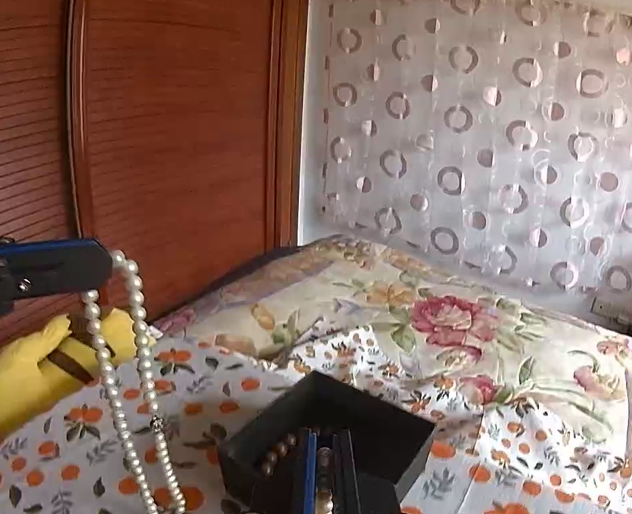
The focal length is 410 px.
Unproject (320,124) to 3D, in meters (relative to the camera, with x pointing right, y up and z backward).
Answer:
(0.024, 0.776, -2.324)

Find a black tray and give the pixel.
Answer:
(327, 419)

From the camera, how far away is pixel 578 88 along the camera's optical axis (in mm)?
1528

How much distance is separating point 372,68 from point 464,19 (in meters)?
0.57

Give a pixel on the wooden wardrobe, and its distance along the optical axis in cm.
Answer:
(93,90), 78.6 cm

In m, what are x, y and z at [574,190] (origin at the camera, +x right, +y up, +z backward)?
(1.210, 0.377, -1.678)

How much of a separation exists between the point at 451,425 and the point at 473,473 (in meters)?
0.46

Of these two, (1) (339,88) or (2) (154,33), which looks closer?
(2) (154,33)

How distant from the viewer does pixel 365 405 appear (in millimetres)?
339

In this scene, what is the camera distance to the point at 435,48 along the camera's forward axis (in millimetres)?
1854

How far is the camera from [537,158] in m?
1.75

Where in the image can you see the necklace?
[147, 382]

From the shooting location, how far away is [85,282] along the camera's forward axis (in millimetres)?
148

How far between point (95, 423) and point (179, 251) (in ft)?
2.67

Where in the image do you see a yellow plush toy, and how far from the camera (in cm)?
(59, 371), 55.5 cm

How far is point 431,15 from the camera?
180.7 centimetres

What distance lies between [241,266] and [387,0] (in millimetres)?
1649

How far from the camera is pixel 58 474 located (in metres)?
0.29

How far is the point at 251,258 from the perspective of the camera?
143.2cm

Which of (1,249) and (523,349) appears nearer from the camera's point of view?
(1,249)
